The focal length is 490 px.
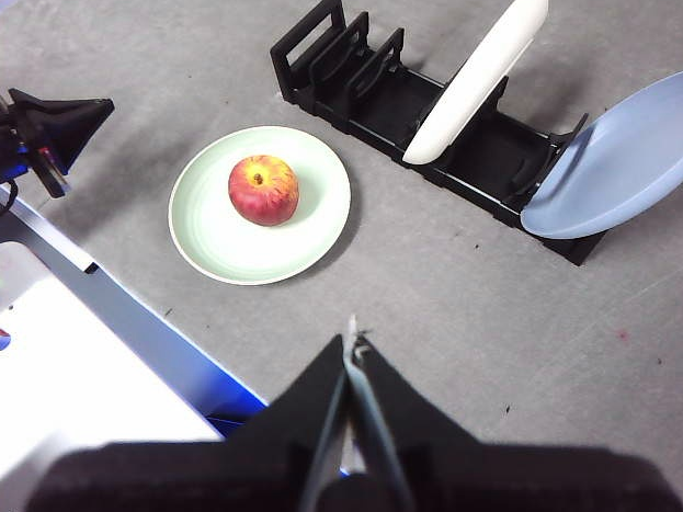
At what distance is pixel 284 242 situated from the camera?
0.539 m

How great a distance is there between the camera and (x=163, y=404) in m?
0.479

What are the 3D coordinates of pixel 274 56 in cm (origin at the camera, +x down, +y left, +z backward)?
(-22.8, 7.6, -56.4)

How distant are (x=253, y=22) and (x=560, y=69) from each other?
0.414 meters

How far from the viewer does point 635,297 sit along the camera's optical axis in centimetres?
48.0

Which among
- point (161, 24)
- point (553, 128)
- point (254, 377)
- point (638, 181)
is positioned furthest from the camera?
point (161, 24)

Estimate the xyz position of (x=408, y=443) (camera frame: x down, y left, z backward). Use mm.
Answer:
(29, -10, -78)

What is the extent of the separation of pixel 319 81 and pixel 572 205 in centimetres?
31.4

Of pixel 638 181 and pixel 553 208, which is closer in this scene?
pixel 638 181

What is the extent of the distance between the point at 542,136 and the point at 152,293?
1.496ft

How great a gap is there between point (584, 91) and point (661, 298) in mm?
266

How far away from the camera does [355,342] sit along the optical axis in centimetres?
12.2

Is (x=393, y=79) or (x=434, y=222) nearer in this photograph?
(x=434, y=222)

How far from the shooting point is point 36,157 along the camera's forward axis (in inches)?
18.15

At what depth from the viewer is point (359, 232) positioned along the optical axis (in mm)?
540

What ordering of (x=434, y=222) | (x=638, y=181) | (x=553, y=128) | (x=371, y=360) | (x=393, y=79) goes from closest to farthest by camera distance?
(x=371, y=360) < (x=638, y=181) < (x=434, y=222) < (x=553, y=128) < (x=393, y=79)

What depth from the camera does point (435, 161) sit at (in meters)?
0.530

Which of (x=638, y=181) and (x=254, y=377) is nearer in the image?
(x=638, y=181)

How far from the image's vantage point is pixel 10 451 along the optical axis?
0.470m

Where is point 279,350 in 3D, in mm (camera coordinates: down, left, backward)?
(94, 62, -493)

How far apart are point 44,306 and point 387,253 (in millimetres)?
367

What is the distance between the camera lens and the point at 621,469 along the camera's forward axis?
0.180ft

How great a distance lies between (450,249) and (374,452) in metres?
0.446
